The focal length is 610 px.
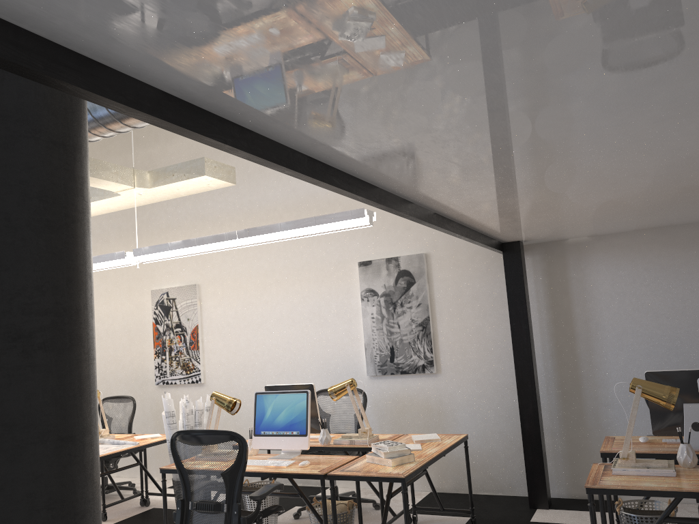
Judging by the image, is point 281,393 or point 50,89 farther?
point 281,393

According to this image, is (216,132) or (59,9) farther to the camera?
(216,132)

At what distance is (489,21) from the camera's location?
55.1 inches

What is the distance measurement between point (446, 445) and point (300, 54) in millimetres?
3549

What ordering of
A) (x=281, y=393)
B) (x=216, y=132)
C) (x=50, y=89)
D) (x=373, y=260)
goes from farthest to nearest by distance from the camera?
(x=373, y=260), (x=281, y=393), (x=50, y=89), (x=216, y=132)

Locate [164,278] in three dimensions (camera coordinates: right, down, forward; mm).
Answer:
(-2313, 84, 7581)

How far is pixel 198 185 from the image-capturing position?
572 cm

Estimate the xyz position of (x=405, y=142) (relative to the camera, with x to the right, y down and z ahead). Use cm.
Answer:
(21, -48, 225)

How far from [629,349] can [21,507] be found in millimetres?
4727

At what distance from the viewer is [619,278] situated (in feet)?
17.2

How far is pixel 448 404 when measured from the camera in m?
5.86

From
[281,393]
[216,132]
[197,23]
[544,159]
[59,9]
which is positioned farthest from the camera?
[281,393]

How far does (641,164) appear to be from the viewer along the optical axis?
9.43ft

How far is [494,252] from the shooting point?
18.9ft

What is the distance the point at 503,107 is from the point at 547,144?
0.54m

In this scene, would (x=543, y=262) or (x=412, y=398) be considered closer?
(x=543, y=262)

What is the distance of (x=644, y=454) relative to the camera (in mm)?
3723

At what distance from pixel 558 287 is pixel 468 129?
368 centimetres

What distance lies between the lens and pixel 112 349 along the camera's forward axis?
791cm

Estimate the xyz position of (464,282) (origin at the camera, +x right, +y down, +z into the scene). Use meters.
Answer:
(1.11, 0.11, 5.86)

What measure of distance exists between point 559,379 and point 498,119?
12.8ft

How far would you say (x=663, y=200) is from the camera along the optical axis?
387 centimetres

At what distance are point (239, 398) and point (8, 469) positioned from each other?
5.07 m
